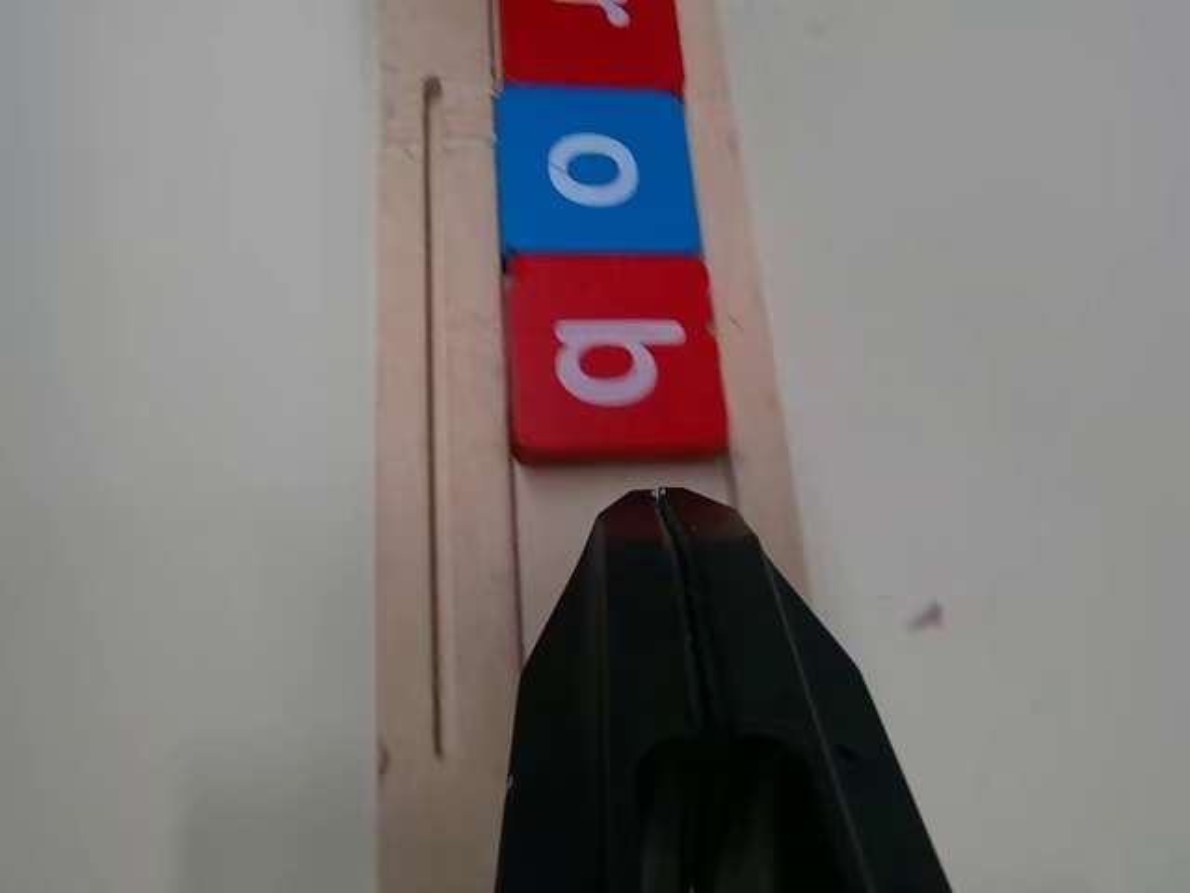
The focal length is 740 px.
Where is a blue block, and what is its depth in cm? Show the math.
Position in the image: (592, 162)
Edge pixels: (499, 171), (690, 171)
Size in pixels = 690 − 499 = 191 px
Real size ≈ 3.1 cm
Depth = focal length × real size ÷ size in pixels = 740 × 3.1 ÷ 191 = 12.0 cm
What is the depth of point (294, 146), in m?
0.122
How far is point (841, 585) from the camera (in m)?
0.114
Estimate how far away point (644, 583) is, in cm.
7.3
